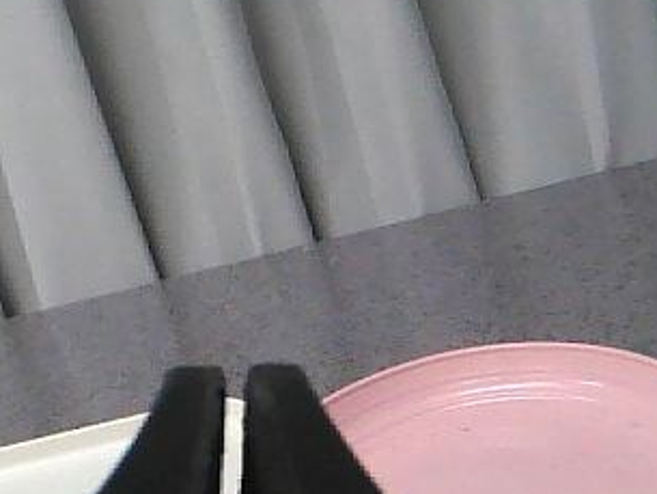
As seen in the photo, which lies farther from the camera: point 446,55 or point 645,486?

point 446,55

distance from camera to point 44,322 (inches)? Just the number.

32.2

How far away does point 462,3 sit from the point where this was shot (inches)? Just the number.

31.1

At what distance from the camera does point 490,238 appear (inches)? Just the number.

29.4

i need the depth for point 421,33
Give it in inches. Just the number.

30.5

